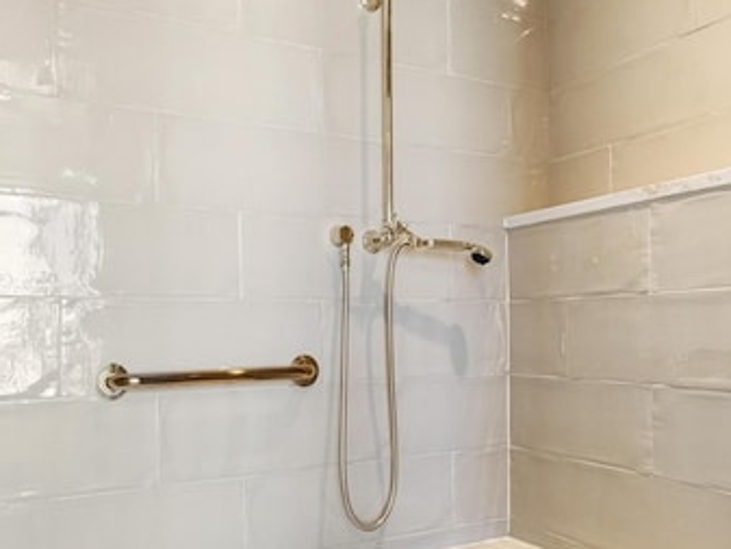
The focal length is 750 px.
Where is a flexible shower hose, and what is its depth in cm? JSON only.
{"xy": [389, 391], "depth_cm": 175.0}
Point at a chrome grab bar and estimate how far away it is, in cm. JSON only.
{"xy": [191, 378], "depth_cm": 154.7}
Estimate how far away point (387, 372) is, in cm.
174.5
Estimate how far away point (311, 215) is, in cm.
170.2
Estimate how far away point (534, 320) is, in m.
1.887
